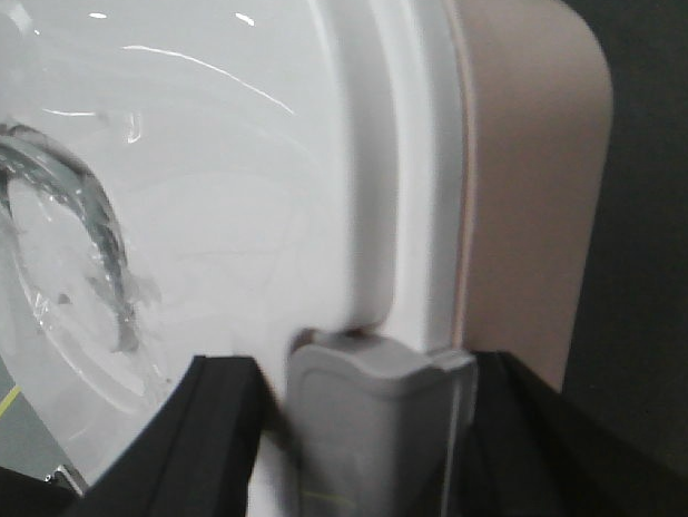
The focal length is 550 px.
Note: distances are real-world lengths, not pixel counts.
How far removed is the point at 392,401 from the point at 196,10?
0.242 feet

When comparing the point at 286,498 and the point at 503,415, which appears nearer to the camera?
the point at 503,415

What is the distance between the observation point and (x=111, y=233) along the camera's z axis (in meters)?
0.15

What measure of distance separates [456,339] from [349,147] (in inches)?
1.49

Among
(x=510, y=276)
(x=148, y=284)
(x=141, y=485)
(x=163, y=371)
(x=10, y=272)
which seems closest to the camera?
(x=141, y=485)

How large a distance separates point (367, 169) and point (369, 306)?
0.076 feet

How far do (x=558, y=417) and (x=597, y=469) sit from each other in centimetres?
1.3

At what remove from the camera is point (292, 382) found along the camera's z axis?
0.324 ft

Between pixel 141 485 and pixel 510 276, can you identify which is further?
pixel 510 276

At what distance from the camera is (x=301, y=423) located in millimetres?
99

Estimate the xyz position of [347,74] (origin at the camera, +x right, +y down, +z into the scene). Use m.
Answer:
(0.001, -0.027, 0.079)

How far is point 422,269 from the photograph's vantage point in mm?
88

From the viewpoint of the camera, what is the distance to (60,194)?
0.524ft

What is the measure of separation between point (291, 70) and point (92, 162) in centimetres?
7.7

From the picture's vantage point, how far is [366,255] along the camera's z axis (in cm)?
8.8

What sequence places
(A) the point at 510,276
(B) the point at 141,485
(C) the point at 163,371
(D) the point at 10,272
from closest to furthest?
(B) the point at 141,485
(A) the point at 510,276
(C) the point at 163,371
(D) the point at 10,272

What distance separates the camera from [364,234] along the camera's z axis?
0.284 feet

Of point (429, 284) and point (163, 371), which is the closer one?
point (429, 284)

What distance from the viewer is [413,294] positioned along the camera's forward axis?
90 mm

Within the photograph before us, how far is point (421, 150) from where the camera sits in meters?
0.08

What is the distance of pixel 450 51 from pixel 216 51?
0.04m

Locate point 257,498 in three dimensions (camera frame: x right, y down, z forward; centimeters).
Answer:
(-1.8, 5.1, 11.9)

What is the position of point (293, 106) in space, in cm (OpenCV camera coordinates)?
(-0.8, -2.4, 8.6)
